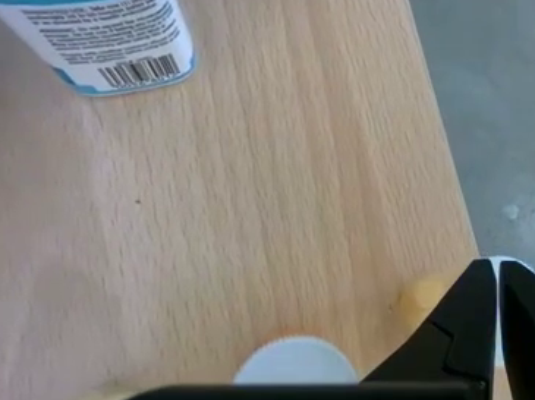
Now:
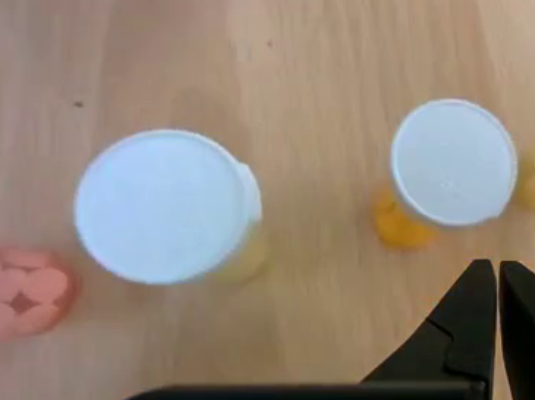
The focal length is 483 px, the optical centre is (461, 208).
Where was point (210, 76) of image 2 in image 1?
[72, 245]
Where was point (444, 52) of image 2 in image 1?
[328, 184]
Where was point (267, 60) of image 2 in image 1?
[136, 219]
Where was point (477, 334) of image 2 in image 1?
on the gripper
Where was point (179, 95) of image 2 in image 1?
[37, 270]
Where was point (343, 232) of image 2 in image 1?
hidden
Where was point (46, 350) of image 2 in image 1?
out of view
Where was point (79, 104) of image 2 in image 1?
out of view
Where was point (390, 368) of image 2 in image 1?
on the gripper
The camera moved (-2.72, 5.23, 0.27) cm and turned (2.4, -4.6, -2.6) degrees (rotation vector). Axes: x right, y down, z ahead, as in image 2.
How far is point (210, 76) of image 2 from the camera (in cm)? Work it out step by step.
Match in image 1: (72, 245)
Lens distortion: too large to triangulate
Depth by eye ~ 14.6 cm
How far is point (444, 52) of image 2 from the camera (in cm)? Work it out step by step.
Match in image 1: (328, 184)
Lens distortion: small
Without the rotation = (328, 184) rotated by (-2.4, 4.6, 2.6) degrees = (370, 199)
Disparity in y = 199 - 52 = 147 px
Pixels from centre = 199 - 208 = -9 px
Depth = (focal length * move down - pixels from centre * move ahead) / disparity = (483 * 5.23 - (-9) * 0.27) / 147 = (2526.09 - (-2.43)) / 147 = 2528.52 / 147 = 17.2 cm
